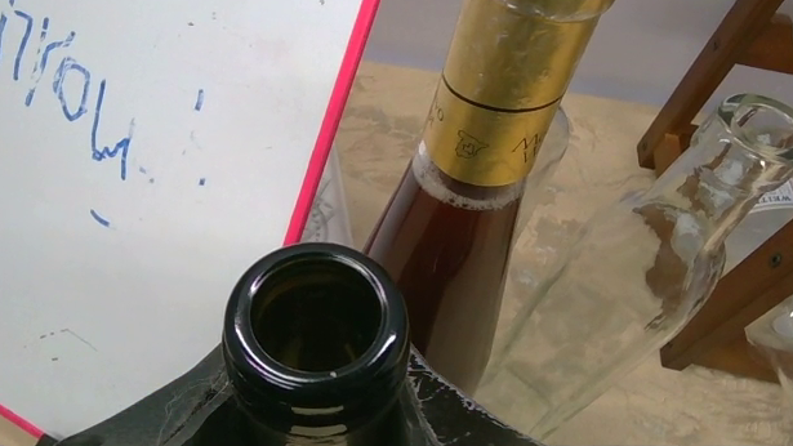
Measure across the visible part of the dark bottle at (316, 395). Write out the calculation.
Physical size ~ 2.7 cm
Edges: (235, 395), (399, 395)
Apparent size = 399 - 235 = 164 px
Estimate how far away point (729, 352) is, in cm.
38.3
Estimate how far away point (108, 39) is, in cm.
25.2
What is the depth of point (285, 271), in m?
0.103
